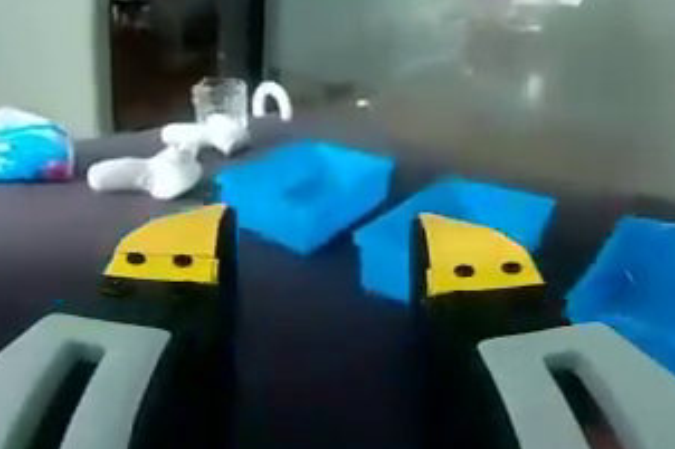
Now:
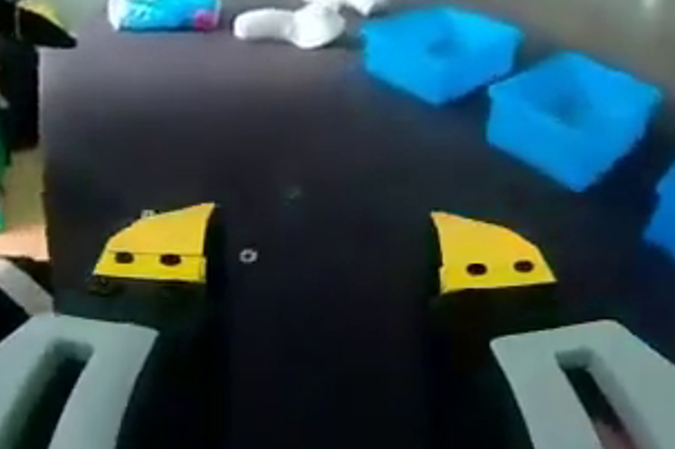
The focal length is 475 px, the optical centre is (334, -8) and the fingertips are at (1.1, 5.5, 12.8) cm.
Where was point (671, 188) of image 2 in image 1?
[582, 300]
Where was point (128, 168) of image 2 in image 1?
out of view
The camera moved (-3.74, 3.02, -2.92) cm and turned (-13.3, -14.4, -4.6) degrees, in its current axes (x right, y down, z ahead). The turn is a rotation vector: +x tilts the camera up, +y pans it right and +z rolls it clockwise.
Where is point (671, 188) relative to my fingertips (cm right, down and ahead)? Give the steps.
Same point in image 1: (582, 300)
Lens distortion: too large to triangulate
Estimated depth: about 24.1 cm
Right of the camera: about 22.8 cm
Down from the camera: about 13.3 cm
Offset = (right, down, depth) - fingertips = (22.8, 13.3, 24.1) - (1.1, 5.5, 12.8) = (21.7, 7.8, 11.3) cm
Between the fingers? no
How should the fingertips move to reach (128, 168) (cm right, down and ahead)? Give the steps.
Same point in image 1: out of view, so can't triangulate
Estimated depth: about 31.7 cm
Right of the camera: about -15.6 cm
Down from the camera: about 13.3 cm
Offset = (right, down, depth) - fingertips = (-15.6, 13.3, 31.7) - (1.1, 5.5, 12.8) = (-16.7, 7.8, 18.9) cm
Between the fingers? no
